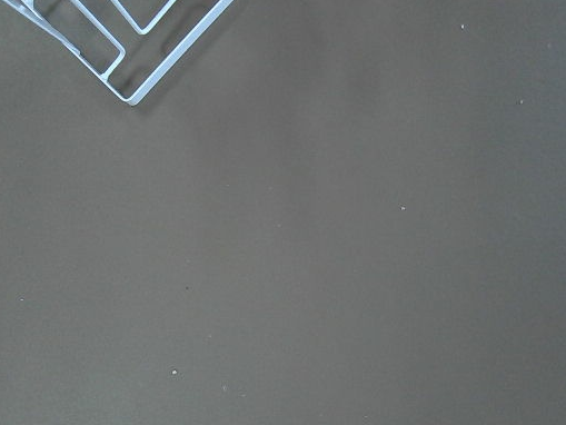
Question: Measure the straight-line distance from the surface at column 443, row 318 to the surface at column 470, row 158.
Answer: 11.4 cm

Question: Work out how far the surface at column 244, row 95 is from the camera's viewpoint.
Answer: 37.0 cm

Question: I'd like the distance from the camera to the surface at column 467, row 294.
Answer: 36.3 cm

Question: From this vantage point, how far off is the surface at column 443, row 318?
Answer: 36.4 cm

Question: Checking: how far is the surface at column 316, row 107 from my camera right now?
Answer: 36.8 cm

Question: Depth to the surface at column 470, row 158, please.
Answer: 36.3 cm

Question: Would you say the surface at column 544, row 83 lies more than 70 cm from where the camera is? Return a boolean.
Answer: false

